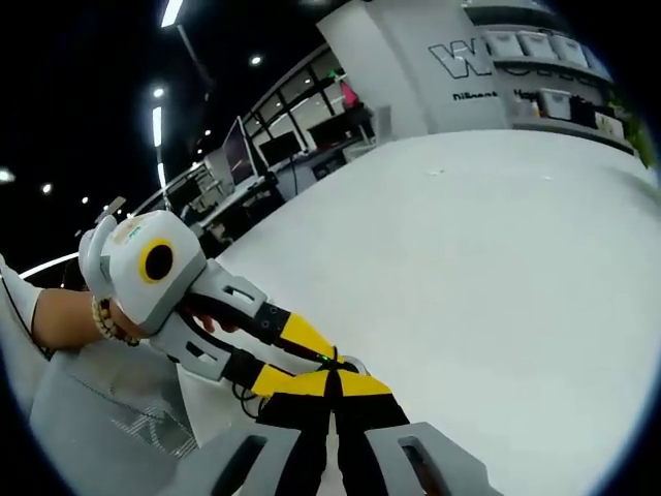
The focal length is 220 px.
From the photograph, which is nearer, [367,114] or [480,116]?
[480,116]

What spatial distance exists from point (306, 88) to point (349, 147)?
188.6cm

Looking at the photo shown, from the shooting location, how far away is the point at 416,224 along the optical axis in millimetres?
276

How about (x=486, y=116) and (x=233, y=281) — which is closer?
(x=233, y=281)

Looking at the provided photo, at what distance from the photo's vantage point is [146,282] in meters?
0.092

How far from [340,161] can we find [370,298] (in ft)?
6.815

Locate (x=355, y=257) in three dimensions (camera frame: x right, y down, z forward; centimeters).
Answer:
(2.8, -0.4, 27.5)

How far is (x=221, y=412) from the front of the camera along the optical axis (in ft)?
0.517

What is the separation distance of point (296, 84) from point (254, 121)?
1.311 meters

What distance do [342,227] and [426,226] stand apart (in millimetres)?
144

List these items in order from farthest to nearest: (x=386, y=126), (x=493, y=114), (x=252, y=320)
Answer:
(x=386, y=126)
(x=493, y=114)
(x=252, y=320)

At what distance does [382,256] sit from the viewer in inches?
10.02

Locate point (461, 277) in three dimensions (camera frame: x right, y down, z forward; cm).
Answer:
(11.8, 1.5, 17.8)

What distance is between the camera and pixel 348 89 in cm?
171.0

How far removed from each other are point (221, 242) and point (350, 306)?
369.6 cm

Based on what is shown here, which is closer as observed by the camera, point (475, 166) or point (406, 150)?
point (475, 166)

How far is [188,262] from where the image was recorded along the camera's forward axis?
0.399 ft

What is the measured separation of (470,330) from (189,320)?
20.5cm

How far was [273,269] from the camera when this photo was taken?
0.348 m

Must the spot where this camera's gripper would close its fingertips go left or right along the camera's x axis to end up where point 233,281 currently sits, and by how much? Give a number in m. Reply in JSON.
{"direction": "left", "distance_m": 0.079}

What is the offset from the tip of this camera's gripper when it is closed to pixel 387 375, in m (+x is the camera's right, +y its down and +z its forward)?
(0.035, 0.021, 0.015)

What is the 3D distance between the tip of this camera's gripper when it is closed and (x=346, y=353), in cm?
4.8

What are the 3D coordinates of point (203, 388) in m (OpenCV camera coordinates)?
(-0.153, 0.149, 0.193)

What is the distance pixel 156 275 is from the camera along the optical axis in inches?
3.89

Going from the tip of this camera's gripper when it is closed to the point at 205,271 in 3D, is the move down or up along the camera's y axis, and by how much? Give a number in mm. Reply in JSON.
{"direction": "up", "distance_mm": 54}

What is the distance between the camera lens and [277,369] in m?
0.121

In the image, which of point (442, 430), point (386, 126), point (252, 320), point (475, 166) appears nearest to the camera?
point (442, 430)
